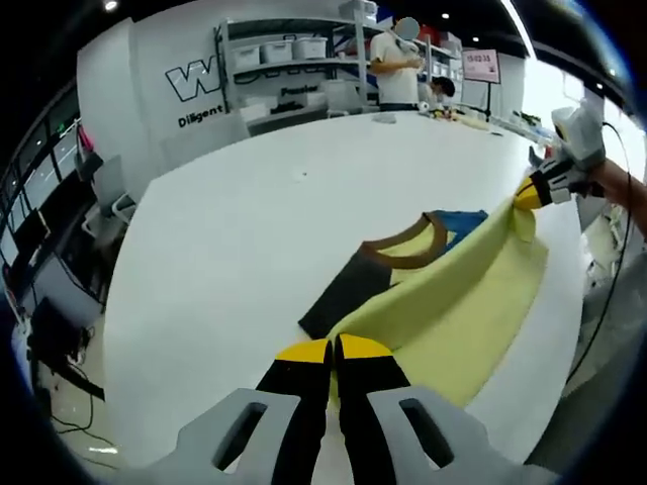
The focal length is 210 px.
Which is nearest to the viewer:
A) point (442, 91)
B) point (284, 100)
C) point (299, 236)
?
point (299, 236)

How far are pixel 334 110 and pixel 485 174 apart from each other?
1910 mm

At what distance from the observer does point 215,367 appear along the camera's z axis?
0.531 ft

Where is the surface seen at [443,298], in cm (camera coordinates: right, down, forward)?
(9.8, 4.8, 15.9)

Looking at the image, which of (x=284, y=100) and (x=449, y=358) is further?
(x=284, y=100)

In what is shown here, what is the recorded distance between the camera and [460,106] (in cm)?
142.6

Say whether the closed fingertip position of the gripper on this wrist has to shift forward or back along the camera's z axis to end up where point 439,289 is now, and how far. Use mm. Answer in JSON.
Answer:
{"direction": "forward", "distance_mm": 27}

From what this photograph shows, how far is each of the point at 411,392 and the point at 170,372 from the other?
0.236 m

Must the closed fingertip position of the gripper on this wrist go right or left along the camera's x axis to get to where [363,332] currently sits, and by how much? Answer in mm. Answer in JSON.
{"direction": "right", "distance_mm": 25}

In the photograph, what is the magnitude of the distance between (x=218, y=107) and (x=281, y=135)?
181.4 centimetres

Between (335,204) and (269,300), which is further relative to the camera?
(335,204)

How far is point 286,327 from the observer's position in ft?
0.641

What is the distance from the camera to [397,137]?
25.45 inches

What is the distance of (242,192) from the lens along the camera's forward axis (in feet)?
1.380

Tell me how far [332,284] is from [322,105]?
90.27 inches

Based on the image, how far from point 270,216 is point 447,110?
1474 millimetres

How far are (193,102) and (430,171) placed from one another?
8.095 ft

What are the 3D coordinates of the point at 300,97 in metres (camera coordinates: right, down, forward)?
(-0.315, -1.655, 2.038)

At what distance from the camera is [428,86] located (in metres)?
1.466

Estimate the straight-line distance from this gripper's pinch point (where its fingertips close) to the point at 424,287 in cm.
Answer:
7.5

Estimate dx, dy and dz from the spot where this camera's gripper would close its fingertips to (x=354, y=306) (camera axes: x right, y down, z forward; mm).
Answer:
(28, 12, 77)

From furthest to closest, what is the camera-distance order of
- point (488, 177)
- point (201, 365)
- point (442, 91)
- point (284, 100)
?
point (284, 100) > point (442, 91) > point (488, 177) > point (201, 365)

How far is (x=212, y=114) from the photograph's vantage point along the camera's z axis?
183.0 centimetres

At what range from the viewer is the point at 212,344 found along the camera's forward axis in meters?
0.181

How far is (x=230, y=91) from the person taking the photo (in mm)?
1384

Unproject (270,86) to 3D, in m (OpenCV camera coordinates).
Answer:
(-0.695, -1.870, 2.009)

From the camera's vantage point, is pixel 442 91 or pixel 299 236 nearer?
pixel 299 236
